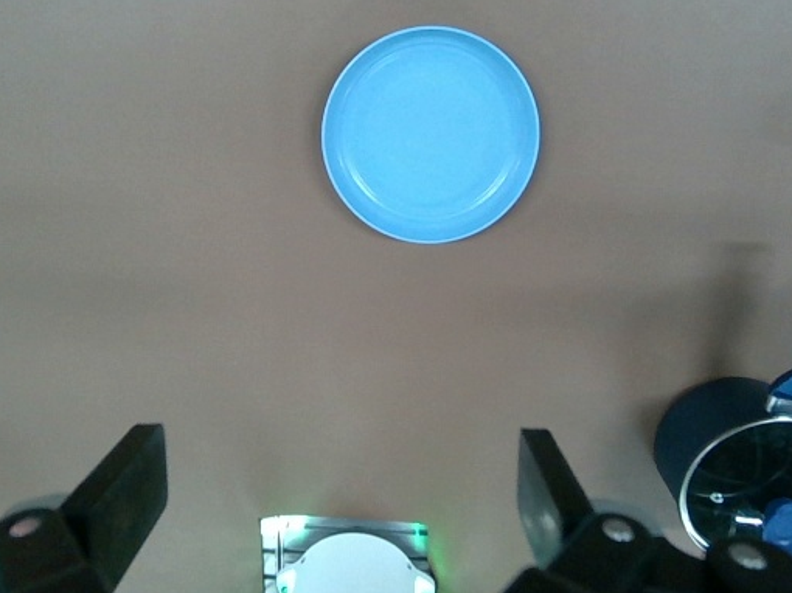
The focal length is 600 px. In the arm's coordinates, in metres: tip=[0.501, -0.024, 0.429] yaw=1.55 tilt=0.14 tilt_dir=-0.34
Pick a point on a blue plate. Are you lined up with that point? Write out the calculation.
Blue plate: at (430, 128)
Spot straight below the gripper: (391, 176)
Gap right in the image ≈ 0.037 m
Gap up in the image ≈ 0.046 m
Image right, in the arm's axes = (cos(yaw), sin(yaw)) = (cos(1.55), sin(1.55)) = (0.021, 1.000)
Image up, in the arm's axes = (-sin(yaw), cos(yaw)) = (-1.000, 0.021)
Move = gap right × image right + gap up × image up = 0.037 × (0.021, 1.000) + 0.046 × (-1.000, 0.021) = (-0.045, 0.038) m
Goal = tip + move = (0.501, -0.024) + (-0.045, 0.038) = (0.456, 0.014) m
Distance to move = √((-0.045)² + 0.038²) = 0.059 m
Lined up (within 0.02 m)? 0.059 ≥ 0.02, so no
